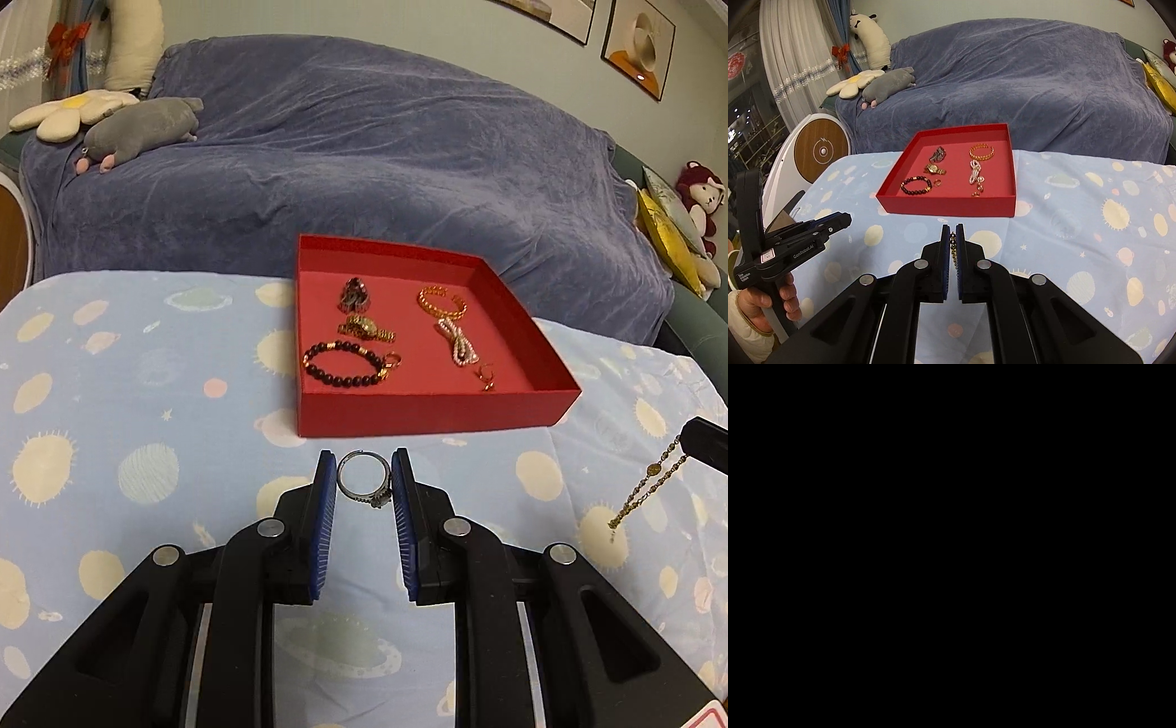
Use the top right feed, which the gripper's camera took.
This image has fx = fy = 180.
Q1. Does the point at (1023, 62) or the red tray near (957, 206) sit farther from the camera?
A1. the point at (1023, 62)

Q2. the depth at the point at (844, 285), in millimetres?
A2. 221 millimetres

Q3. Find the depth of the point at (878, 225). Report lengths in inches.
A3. 12.3 inches

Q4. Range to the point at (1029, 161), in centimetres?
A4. 34.6 centimetres

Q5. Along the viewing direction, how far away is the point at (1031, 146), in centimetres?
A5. 75.4 centimetres

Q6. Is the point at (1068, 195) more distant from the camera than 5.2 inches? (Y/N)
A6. Y

